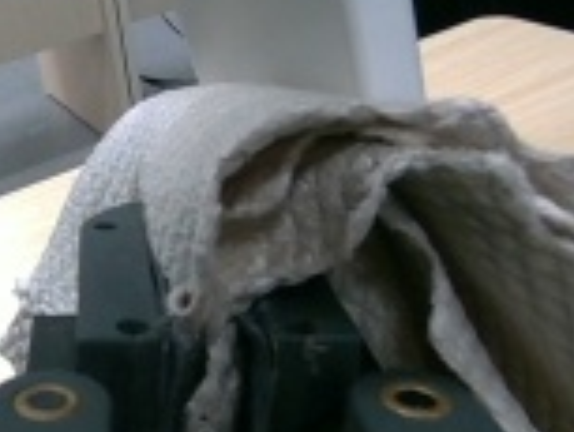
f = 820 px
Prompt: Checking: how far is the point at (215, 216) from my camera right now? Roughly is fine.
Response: 0.09 metres

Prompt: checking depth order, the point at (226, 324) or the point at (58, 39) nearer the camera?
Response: the point at (226, 324)

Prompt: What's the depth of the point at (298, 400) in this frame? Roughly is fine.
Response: 0.08 metres

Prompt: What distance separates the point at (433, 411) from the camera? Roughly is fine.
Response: 0.07 metres

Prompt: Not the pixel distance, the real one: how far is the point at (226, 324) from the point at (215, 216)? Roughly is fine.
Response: 0.01 metres

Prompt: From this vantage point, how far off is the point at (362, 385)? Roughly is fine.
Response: 0.08 metres

